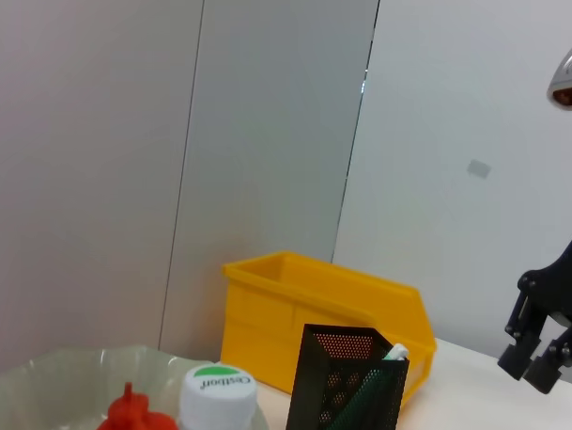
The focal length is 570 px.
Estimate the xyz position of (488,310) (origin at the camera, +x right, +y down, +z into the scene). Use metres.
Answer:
(0.311, 0.146, 0.884)

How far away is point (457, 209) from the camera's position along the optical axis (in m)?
0.891

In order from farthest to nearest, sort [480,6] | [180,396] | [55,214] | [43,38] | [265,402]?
[480,6]
[265,402]
[55,214]
[43,38]
[180,396]

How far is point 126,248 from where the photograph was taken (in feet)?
1.802

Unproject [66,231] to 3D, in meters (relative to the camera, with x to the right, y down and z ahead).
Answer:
(-0.186, 0.014, 0.486)

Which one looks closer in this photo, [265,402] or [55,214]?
[55,214]

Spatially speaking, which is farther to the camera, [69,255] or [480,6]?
[480,6]

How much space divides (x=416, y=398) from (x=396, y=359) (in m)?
0.218

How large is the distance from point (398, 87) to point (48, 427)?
2.250 ft

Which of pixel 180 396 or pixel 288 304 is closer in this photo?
pixel 180 396

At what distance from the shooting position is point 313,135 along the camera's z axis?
818mm

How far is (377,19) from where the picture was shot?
90.8cm

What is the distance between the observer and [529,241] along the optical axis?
85.3 cm

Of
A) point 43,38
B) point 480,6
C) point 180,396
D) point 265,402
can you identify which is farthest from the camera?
point 480,6

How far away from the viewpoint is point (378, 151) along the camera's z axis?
3.053ft

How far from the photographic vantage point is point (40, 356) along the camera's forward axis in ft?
1.597

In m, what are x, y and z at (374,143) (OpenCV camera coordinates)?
(0.143, -0.116, 0.931)

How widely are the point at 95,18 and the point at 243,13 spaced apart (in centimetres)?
20.0

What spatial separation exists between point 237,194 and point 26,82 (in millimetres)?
301

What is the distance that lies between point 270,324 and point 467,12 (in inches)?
21.99

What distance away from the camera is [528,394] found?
718mm

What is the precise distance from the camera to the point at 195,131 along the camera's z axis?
1.962 ft

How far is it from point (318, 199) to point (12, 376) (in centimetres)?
52.5
